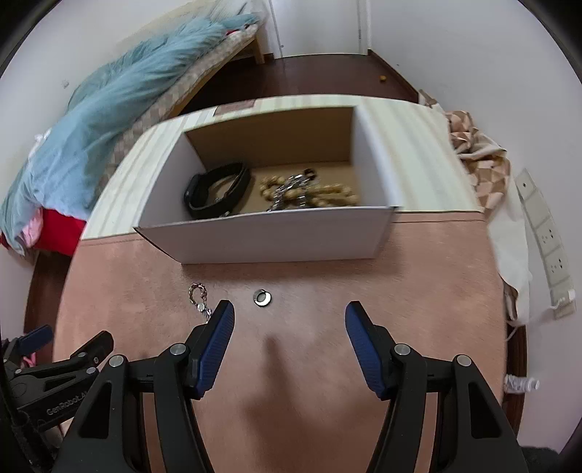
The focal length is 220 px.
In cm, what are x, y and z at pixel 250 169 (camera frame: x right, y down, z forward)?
(-4.3, -8.7, 23.7)

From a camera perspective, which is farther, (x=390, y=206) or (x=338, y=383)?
(x=338, y=383)

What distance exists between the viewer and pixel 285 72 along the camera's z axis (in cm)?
139.4

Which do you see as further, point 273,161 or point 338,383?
point 273,161

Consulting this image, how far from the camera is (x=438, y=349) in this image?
133mm

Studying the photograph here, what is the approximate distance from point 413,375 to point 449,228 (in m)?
0.17

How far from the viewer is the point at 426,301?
0.15 meters

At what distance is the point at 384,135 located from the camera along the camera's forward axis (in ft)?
0.80

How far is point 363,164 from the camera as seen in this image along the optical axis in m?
0.18

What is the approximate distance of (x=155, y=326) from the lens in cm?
17.4

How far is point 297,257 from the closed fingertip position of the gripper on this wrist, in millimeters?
53

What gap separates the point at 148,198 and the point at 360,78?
5.611ft

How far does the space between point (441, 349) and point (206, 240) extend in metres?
0.20

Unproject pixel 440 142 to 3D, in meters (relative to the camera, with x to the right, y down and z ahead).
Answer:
(0.205, -0.142, 0.230)

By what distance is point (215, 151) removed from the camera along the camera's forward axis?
0.21 meters

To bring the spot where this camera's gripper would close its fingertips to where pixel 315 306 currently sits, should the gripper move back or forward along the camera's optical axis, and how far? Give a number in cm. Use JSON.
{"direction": "forward", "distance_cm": 3.6}

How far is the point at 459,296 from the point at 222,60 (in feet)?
4.12

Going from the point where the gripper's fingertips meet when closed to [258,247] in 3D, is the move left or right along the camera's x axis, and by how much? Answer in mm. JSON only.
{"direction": "left", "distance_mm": 24}

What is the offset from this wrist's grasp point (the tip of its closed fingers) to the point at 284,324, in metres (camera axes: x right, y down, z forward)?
(-0.005, 0.022, 0.033)

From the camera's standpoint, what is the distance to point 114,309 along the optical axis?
0.613 feet

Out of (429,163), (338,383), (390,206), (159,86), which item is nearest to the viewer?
(390,206)

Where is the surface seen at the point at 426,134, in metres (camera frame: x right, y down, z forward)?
(0.190, -0.156, 0.240)

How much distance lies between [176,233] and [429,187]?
241 mm

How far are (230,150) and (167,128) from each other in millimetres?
253

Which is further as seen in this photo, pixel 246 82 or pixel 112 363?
pixel 246 82

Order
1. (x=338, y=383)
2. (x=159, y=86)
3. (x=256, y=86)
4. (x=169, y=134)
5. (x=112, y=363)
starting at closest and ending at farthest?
(x=112, y=363) → (x=338, y=383) → (x=169, y=134) → (x=159, y=86) → (x=256, y=86)

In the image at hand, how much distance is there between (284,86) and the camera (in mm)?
1248
